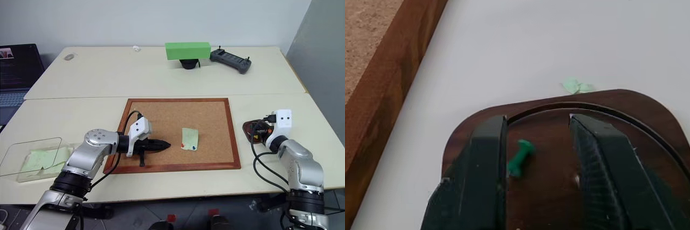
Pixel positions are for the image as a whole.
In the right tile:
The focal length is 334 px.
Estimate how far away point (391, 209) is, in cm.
13.2
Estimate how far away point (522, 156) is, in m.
0.13
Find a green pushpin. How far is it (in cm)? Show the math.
Location: (520, 157)
Endpoints: (512, 175), (528, 141)
Apparent span = sqrt((528 - 512)^2 + (175 - 141)^2) = 38 px
Real span: about 1.5 cm
Distance = focal length * real span / apparent span = 334 * 1.5 / 38 = 13.2 cm
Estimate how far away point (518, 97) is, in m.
0.16
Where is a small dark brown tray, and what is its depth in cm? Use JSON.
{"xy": [661, 122], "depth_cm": 12.8}
